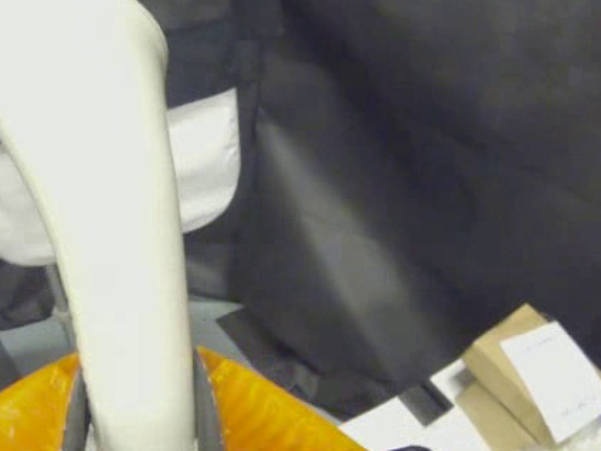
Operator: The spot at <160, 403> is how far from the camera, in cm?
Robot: 11.0 cm
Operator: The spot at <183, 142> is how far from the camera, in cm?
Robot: 44.7 cm
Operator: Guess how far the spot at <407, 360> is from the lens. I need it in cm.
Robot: 92.8 cm
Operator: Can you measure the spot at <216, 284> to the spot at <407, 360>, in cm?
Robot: 69.7 cm
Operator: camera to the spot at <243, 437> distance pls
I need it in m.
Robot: 0.097 m
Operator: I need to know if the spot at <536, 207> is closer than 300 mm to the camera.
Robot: nope
